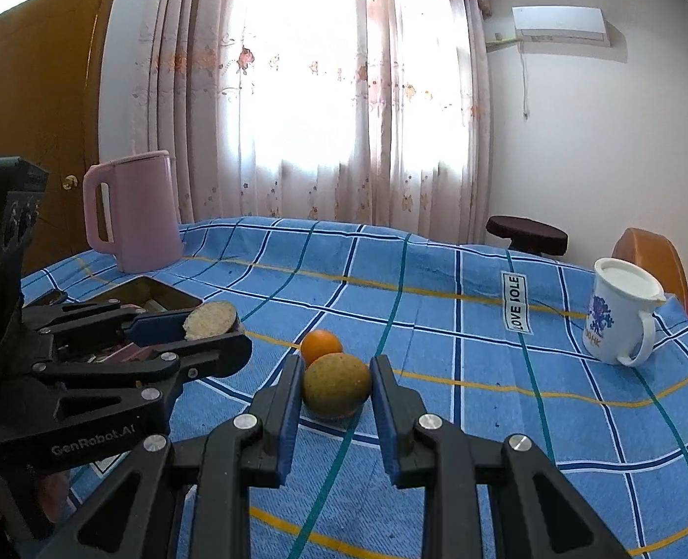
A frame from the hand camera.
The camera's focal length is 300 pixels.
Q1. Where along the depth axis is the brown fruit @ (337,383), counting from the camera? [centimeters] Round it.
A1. around 11 centimeters

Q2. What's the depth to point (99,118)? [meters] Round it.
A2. around 0.74 meters

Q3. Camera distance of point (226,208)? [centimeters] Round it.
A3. around 111 centimeters

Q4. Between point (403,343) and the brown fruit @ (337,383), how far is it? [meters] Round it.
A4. around 0.20 meters

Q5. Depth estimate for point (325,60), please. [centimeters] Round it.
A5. around 114 centimeters

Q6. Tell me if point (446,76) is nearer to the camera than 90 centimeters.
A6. no

